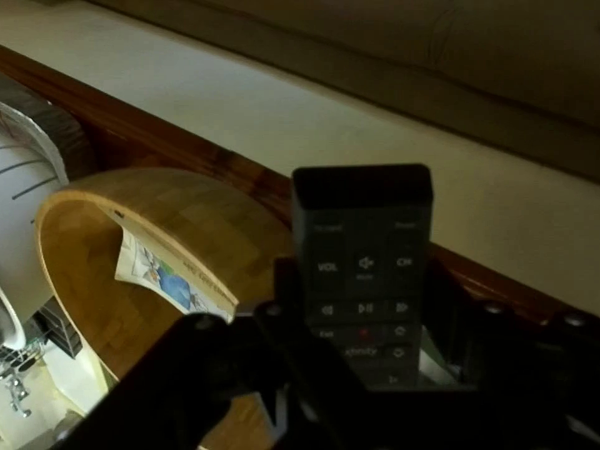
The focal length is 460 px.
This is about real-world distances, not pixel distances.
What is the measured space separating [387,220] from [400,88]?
0.590 m

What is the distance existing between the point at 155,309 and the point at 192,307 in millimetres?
74

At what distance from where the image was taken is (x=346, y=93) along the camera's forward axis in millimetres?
709

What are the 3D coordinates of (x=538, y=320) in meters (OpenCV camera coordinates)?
(0.164, 0.066, 0.324)

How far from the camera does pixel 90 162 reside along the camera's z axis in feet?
1.564

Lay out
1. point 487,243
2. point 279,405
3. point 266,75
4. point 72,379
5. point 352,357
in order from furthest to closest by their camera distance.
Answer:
point 72,379 > point 266,75 > point 487,243 > point 352,357 > point 279,405

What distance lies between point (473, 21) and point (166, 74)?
0.437 metres

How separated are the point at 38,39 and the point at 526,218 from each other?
0.772 meters

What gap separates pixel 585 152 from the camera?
0.615m

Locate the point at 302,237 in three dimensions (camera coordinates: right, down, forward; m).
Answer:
(0.001, 0.004, 0.148)

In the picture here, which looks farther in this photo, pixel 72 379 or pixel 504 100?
pixel 72 379

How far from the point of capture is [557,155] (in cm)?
61.5

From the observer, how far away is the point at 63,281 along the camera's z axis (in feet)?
1.309

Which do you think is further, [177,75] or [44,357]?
[44,357]

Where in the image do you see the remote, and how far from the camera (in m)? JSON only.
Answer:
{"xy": [365, 250], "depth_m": 0.151}

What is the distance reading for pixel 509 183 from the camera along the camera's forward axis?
0.586 metres

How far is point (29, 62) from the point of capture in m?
0.516

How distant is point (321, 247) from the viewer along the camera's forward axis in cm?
14.9
